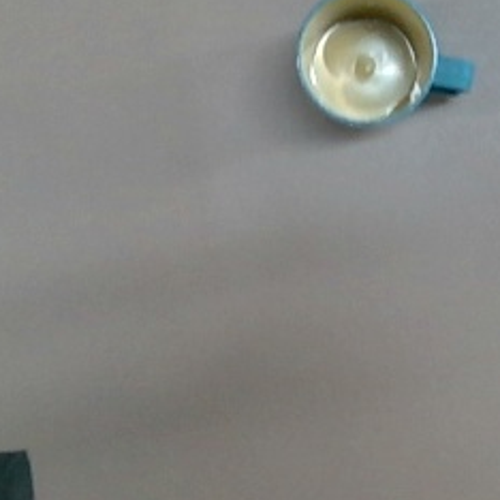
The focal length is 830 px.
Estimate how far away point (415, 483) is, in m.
0.579
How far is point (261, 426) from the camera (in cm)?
58.4
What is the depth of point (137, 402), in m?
0.588
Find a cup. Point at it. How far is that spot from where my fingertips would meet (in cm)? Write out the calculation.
Where the fingertips would meet: at (277, 462), depth ≈ 16.4 cm
Cup: at (372, 63), depth ≈ 57.2 cm
Ahead = object depth − fingertip depth = 57.2 − 16.4 = 40.8 cm
Right of the fingertips ≈ 3.9 cm
Down from the fingertips ≈ -12.8 cm
Straight-line distance = √(ahead² + right² + down²) = √(40.8² + 3.9² + (-12.8)²) = 42.9 cm
